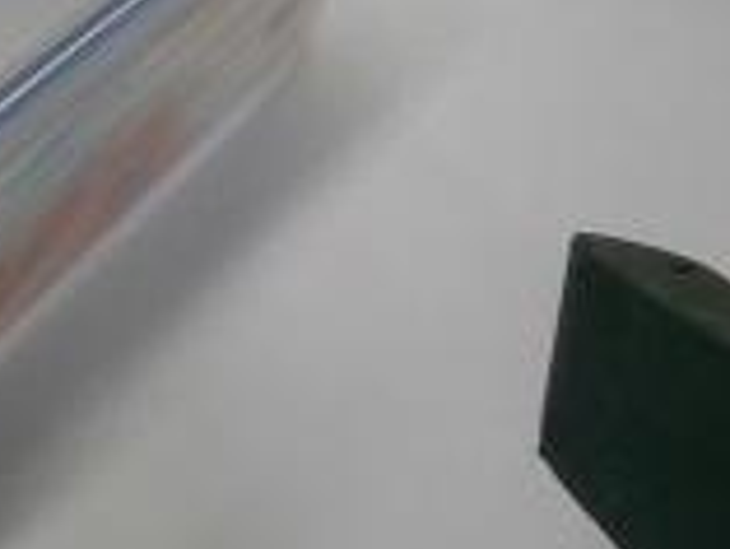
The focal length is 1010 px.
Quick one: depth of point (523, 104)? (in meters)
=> 0.265m
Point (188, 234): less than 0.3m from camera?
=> yes
